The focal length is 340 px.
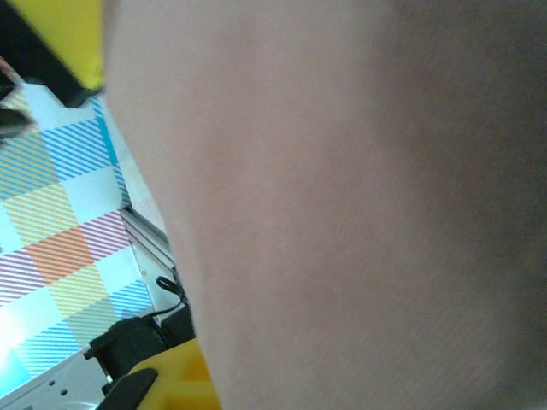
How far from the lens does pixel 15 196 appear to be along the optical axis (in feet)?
1.71

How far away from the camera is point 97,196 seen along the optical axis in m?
0.61

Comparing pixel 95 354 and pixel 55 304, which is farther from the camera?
pixel 55 304

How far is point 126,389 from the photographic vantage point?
0.06 meters

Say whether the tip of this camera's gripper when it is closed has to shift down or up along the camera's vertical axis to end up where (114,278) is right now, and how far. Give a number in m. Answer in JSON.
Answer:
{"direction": "down", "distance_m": 0.114}

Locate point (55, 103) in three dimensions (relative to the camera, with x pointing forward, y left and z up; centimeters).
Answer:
(51.8, 33.4, 15.9)

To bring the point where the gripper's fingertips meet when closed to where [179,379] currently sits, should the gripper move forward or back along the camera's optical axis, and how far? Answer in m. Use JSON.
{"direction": "back", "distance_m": 0.029}

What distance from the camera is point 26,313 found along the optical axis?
1.912ft

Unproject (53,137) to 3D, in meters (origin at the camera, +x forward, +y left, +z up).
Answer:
(0.530, 0.344, 0.109)

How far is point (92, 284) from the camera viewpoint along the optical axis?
0.65m

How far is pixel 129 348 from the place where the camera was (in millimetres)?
367

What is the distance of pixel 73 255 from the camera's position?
61.0cm

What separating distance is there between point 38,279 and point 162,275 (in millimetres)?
217

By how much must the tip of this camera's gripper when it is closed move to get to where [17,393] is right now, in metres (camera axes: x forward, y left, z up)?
(0.233, 0.247, -0.148)

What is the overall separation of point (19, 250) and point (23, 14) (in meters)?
0.52

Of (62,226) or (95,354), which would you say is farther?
(62,226)

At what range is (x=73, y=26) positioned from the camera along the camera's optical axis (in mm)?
157

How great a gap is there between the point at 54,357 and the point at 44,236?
257 millimetres

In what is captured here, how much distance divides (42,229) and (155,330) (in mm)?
312

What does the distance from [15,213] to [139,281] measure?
28.0cm

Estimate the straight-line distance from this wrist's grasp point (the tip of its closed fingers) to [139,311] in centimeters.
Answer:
74.9

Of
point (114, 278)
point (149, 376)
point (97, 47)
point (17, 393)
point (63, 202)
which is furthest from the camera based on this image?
point (114, 278)

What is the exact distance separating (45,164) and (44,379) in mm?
340

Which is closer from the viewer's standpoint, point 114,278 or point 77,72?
point 77,72

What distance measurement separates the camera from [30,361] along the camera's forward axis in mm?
615

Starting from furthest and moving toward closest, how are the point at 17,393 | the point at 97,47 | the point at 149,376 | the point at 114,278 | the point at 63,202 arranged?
the point at 114,278 → the point at 63,202 → the point at 17,393 → the point at 97,47 → the point at 149,376

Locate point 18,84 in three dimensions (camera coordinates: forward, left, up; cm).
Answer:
(16.1, 12.2, 5.9)
